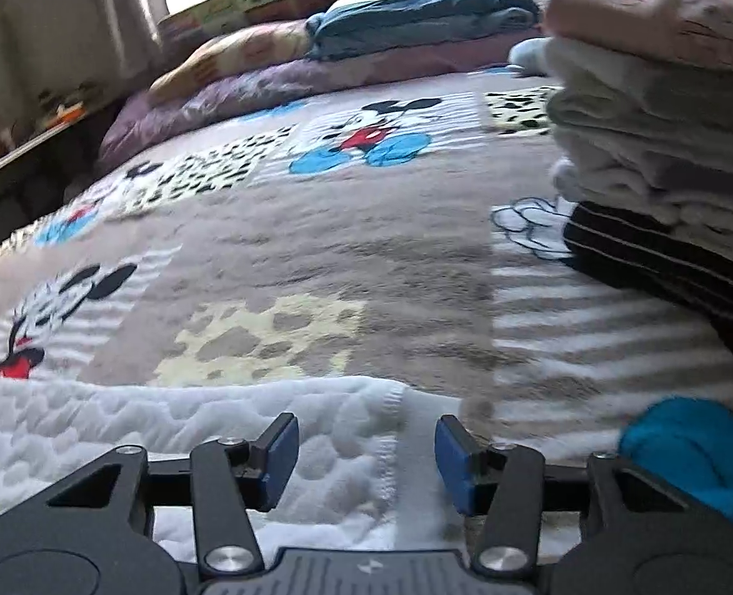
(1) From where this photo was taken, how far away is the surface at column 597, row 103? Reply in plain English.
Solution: The surface at column 597, row 103 sits about 0.196 metres away.
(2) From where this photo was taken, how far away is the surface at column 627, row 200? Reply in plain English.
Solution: The surface at column 627, row 200 sits about 0.222 metres away.
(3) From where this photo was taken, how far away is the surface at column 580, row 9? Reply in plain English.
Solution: The surface at column 580, row 9 sits about 0.174 metres away.
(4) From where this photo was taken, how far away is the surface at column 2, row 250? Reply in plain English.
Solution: The surface at column 2, row 250 sits about 0.798 metres away.
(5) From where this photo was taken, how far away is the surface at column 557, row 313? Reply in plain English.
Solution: The surface at column 557, row 313 sits about 0.227 metres away.
